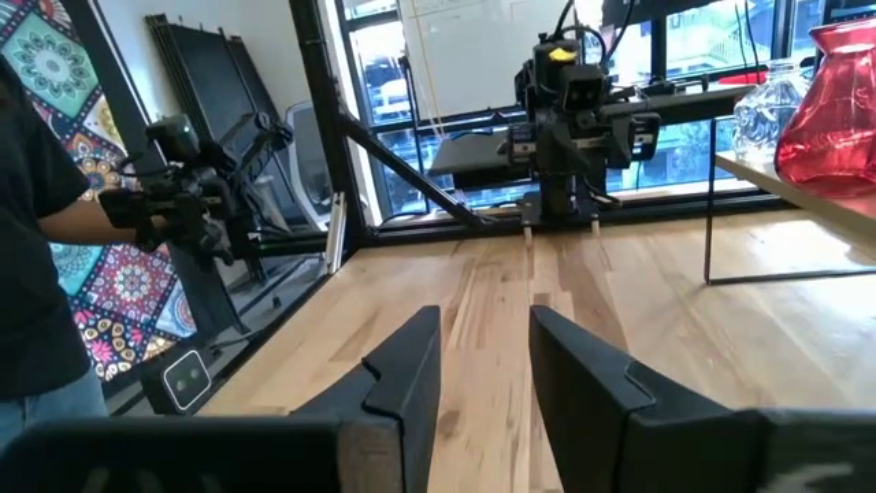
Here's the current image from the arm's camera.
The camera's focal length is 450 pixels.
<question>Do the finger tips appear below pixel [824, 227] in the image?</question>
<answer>yes</answer>
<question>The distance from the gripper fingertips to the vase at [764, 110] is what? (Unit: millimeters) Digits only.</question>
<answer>387</answer>
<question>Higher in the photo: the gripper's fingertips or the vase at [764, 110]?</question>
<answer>the vase at [764, 110]</answer>
